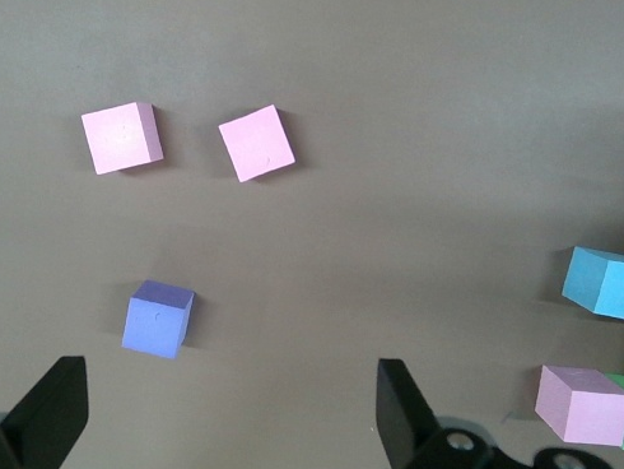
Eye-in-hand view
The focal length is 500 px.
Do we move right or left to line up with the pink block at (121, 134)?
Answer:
left
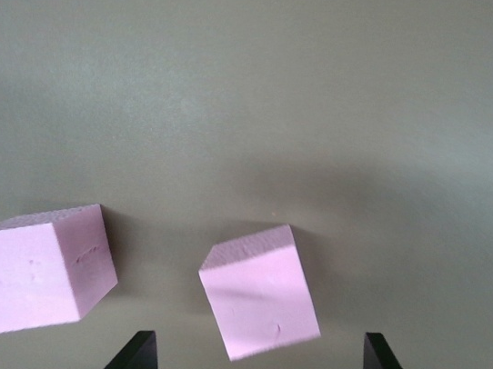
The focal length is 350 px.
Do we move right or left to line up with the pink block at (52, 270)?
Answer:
left
